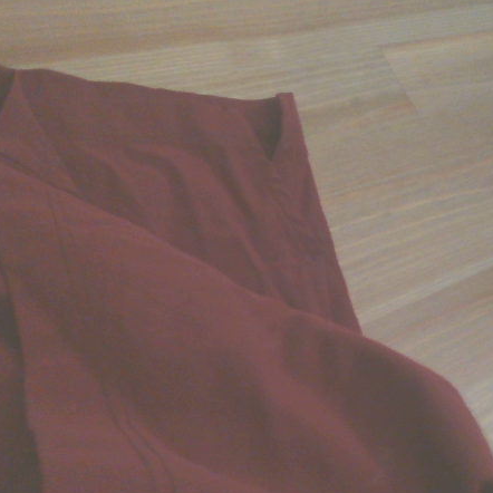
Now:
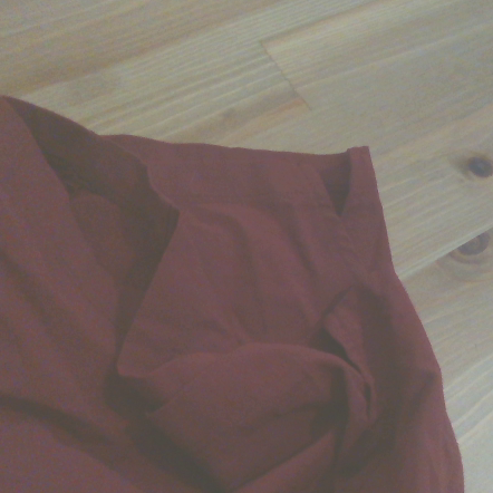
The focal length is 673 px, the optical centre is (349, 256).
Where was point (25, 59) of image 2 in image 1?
[193, 15]
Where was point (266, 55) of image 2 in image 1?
[382, 58]
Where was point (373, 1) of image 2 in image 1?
[463, 33]
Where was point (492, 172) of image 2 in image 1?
out of view
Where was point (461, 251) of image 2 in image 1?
out of view
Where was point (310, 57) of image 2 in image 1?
[416, 68]
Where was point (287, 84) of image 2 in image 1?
[399, 87]
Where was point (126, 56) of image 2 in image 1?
[274, 32]
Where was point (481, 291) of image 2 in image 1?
out of view
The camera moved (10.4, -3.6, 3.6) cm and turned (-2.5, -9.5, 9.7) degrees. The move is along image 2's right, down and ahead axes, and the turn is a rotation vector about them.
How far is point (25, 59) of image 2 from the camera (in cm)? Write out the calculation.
In image 1: (193, 15)
Lens distortion: small
With the camera's turn undone = (193, 15) rotated by (2.5, 9.5, -9.7) degrees = (265, 9)
Disparity in x = 265 - 25 = 240 px
Pixels from centre = 265 - 349 = -84 px
Depth = (focal length * move right - pixels from centre * move ahead) / disparity = (673 * 10.4 - (-84) * 3.6) / 240 = (6999.2 - (-302.4)) / 240 = 7301.6 / 240 = 30.4 cm
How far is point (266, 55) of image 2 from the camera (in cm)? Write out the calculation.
In image 1: (382, 58)
Lens distortion: small
With the camera's turn undone = (382, 58) rotated by (2.5, 9.5, -9.7) degrees = (459, 9)
Disparity in x = 459 - 266 = 193 px
Pixels from centre = 459 - 349 = 110 px
Depth = (focal length * move right - pixels from centre * move ahead) / disparity = (673 * 10.4 - 110 * 3.6) / 193 = (6999.2 - 396) / 193 = 6603.2 / 193 = 34.2 cm
